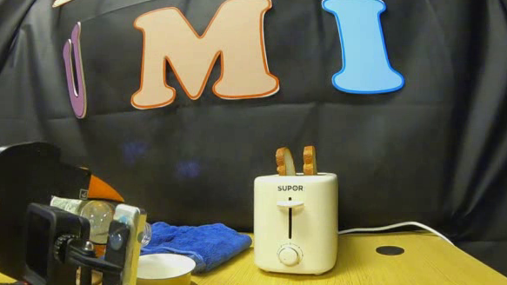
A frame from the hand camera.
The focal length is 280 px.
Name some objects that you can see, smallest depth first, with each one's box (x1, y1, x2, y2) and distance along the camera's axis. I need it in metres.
- white toaster: [253, 173, 338, 275]; 0.396 m
- blue towel: [141, 222, 250, 274]; 0.449 m

